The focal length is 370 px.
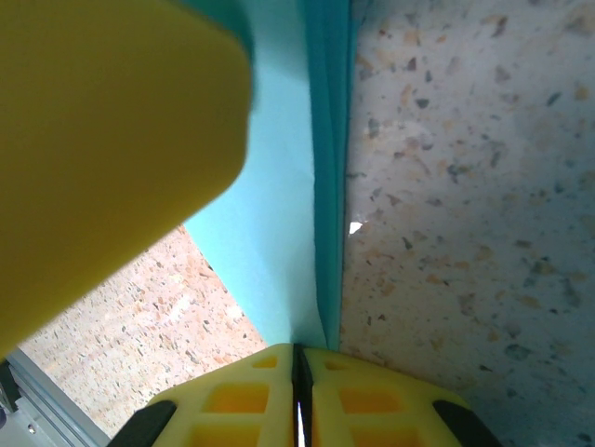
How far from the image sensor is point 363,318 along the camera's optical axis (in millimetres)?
77

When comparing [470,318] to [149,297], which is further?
[149,297]

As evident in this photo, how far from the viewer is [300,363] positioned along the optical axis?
0.080m

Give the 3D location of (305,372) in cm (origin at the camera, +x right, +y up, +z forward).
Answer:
(0.1, -3.0, 7.6)

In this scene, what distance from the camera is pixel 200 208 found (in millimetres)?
39

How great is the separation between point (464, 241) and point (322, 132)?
1.20 inches

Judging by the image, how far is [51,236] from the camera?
1.03 inches

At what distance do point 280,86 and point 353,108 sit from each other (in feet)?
0.047

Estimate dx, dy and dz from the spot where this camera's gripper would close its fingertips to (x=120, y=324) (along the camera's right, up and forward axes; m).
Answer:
(-0.076, -0.006, 0.058)

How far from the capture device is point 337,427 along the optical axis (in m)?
0.054

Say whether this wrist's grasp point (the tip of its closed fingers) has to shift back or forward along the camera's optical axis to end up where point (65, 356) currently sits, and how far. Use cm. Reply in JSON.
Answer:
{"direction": "forward", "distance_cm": 12.2}

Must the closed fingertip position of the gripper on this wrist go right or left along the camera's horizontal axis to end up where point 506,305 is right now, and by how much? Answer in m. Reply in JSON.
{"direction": "right", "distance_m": 0.033}

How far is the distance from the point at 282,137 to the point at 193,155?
0.123 ft

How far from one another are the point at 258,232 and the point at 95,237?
5.5 cm

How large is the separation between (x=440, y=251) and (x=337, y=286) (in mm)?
23

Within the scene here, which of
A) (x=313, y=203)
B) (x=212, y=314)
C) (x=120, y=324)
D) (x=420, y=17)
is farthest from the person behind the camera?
(x=120, y=324)

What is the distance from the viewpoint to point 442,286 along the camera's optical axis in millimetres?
64

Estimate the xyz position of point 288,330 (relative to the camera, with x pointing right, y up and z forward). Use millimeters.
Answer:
(-3, -26, 91)

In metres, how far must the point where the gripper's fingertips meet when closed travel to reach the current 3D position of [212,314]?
0.033

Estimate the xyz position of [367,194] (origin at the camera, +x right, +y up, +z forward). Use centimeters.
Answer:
(1.2, 0.6, 6.6)

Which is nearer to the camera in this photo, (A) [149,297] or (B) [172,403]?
(B) [172,403]

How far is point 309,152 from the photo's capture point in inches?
2.67

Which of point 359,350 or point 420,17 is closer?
point 420,17

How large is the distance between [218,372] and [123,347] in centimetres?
10.8

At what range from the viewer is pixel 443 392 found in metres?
0.064

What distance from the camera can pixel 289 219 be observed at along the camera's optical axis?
0.077 m

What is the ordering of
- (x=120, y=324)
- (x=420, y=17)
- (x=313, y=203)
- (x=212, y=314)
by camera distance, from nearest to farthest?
(x=420, y=17)
(x=313, y=203)
(x=212, y=314)
(x=120, y=324)
